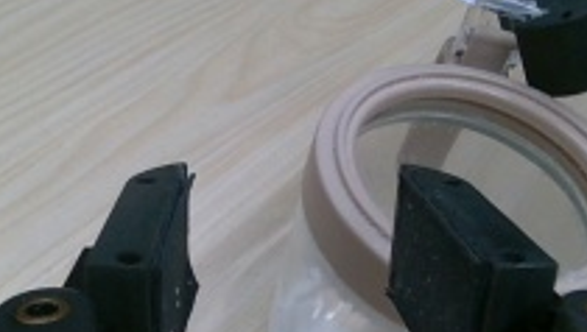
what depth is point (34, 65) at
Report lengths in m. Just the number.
0.287
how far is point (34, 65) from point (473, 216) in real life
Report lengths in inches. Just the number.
10.0
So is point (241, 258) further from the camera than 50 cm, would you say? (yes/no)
No
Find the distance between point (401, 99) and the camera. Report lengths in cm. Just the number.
16.9
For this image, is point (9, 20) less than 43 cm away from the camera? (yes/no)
Yes
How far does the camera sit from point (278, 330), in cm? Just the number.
19.5
